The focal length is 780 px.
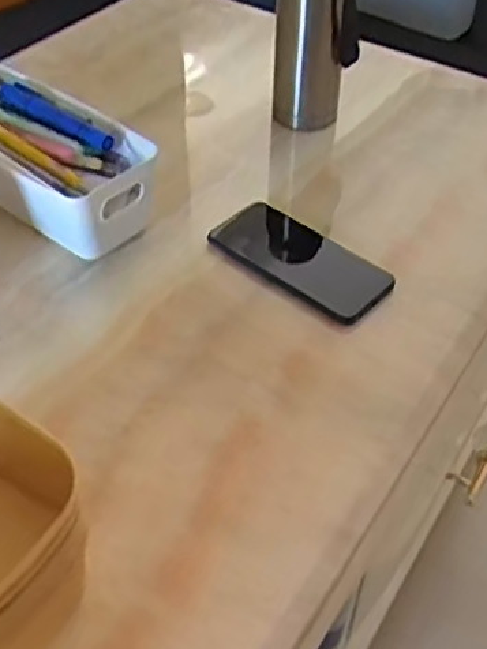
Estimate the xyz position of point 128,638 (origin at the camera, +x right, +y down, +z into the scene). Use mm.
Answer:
(-66, 181, 466)

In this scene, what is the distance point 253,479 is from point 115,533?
0.313ft

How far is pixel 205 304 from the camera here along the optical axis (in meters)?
0.643

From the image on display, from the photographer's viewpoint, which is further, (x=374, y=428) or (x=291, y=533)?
(x=374, y=428)

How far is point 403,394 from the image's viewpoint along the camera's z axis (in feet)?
1.901

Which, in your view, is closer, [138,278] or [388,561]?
[138,278]

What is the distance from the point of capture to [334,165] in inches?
32.60

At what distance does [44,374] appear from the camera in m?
0.595

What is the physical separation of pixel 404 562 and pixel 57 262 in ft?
1.517

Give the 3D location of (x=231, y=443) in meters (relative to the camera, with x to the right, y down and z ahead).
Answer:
(-0.008, 0.083, 0.555)

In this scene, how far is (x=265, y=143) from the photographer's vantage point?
2.876ft

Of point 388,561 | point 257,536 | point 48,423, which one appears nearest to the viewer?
point 257,536

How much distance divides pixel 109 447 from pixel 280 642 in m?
0.173

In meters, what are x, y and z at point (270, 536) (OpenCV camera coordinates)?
(0.017, 0.134, 0.506)

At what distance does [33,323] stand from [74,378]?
0.064 meters

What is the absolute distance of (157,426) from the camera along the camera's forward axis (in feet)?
1.854

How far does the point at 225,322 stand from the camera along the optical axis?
0.629 metres

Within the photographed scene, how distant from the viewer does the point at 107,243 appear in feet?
2.180

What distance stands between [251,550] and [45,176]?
0.342 meters

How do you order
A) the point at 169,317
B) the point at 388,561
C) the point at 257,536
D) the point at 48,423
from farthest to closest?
the point at 388,561
the point at 169,317
the point at 48,423
the point at 257,536

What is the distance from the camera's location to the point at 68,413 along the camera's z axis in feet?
1.874

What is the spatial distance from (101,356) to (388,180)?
0.353 m

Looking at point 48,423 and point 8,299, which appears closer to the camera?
point 48,423
